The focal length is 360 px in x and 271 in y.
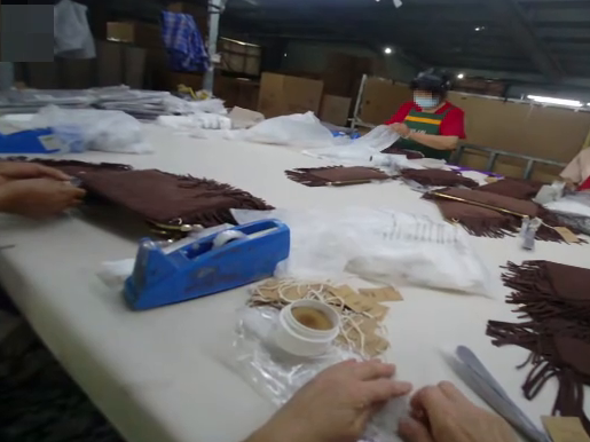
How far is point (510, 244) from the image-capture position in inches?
31.29

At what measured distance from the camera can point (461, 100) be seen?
9.785 feet

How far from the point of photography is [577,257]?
760mm

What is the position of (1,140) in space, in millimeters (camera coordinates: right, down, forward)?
(-795, -315, 1197)

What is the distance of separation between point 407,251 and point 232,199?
1.304 feet

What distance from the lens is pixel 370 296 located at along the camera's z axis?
1.950 feet

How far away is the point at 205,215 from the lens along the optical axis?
75.7 cm

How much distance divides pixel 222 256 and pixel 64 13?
74.81 inches

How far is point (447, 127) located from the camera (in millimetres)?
1719

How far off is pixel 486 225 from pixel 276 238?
1.929 feet

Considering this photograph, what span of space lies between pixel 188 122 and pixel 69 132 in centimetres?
73.8

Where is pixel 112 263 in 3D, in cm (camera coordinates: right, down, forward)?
(-26.9, 7.7, 67.3)

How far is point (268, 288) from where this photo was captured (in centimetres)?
57.9

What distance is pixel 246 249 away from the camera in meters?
0.596

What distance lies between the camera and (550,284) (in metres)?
0.606

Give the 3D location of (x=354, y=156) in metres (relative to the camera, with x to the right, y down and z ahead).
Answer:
(0.266, -0.386, 1.592)

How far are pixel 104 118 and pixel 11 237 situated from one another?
0.779 metres

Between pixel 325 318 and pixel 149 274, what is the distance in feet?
0.779
